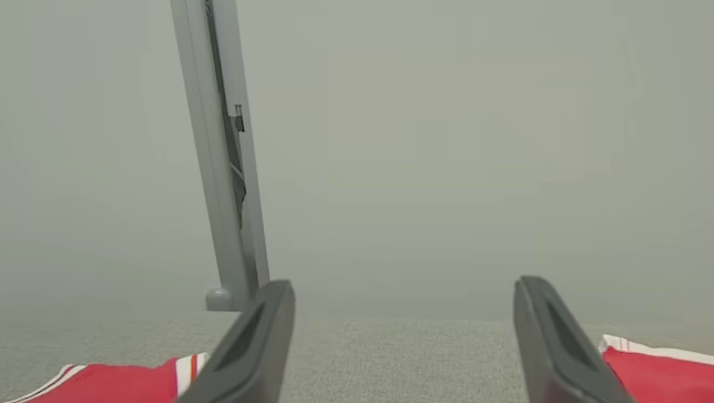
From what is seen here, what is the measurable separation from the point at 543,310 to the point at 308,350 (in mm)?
353

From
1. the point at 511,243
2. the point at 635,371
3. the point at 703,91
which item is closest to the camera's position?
the point at 635,371

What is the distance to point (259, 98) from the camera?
2.329ft

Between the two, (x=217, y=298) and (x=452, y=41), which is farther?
(x=217, y=298)

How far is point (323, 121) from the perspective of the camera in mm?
706

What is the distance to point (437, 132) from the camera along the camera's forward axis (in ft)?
2.252

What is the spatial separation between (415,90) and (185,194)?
0.338 m

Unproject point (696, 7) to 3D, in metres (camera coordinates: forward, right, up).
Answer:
(0.588, 0.381, 0.218)

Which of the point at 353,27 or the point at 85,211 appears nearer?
the point at 353,27

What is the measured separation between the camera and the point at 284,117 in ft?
2.338

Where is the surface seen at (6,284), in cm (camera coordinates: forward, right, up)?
(85.5, -52.4, -12.5)

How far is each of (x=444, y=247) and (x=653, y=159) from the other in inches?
11.18

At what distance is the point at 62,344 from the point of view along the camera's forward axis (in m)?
0.455

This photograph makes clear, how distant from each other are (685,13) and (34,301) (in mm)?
957

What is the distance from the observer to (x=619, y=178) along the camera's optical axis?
0.667m

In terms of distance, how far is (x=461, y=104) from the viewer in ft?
2.197

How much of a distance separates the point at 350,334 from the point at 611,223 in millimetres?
415

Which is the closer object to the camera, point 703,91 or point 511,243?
point 703,91

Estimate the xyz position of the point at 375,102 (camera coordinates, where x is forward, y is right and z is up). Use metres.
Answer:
(0.687, 0.024, 0.122)

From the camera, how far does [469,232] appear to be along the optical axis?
72.4 cm

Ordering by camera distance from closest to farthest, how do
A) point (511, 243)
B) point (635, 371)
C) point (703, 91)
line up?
point (635, 371)
point (703, 91)
point (511, 243)

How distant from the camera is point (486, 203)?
70.7 centimetres

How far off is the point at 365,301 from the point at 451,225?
0.167 metres
